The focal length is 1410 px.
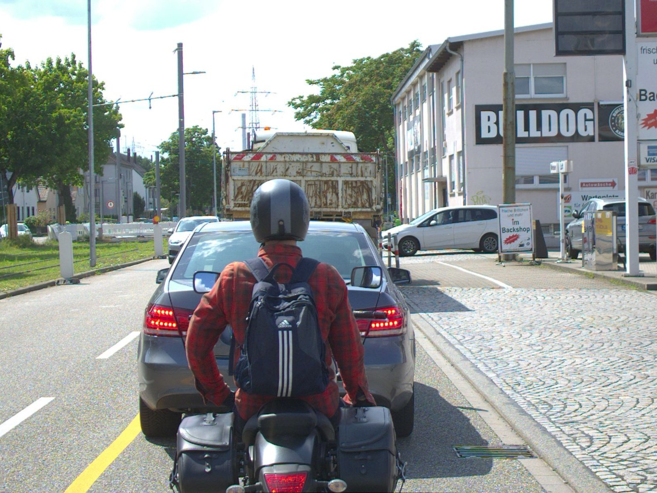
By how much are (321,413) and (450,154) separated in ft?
180

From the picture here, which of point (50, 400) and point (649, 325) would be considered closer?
point (50, 400)

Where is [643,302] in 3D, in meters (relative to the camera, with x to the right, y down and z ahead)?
(4.75, 0.83, 21.17)

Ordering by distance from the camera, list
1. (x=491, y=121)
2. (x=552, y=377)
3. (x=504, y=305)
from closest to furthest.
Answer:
(x=552, y=377)
(x=504, y=305)
(x=491, y=121)

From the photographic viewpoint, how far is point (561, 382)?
12380 millimetres

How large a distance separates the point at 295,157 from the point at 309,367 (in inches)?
672

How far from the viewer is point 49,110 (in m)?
74.2

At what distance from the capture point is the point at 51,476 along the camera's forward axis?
832 centimetres

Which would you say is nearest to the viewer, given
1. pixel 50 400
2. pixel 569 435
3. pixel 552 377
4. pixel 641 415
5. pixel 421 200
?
pixel 569 435

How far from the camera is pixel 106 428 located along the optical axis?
10070 millimetres

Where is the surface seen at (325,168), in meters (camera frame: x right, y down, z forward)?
(-0.04, -1.22, 22.17)

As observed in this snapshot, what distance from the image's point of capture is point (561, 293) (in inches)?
935

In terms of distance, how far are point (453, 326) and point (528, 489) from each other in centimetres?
1061

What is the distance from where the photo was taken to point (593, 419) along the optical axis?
399 inches

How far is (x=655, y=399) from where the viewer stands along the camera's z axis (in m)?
10.9

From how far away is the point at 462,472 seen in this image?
8459 millimetres

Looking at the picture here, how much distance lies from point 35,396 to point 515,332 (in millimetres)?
7138

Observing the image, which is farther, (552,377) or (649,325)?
(649,325)

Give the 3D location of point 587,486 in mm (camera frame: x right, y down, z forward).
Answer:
(1437, 1321, 7789)

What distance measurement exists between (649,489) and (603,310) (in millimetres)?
12271

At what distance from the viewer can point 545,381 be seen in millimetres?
12402

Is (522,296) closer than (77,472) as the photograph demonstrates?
No

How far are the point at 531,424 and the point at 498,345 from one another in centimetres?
558
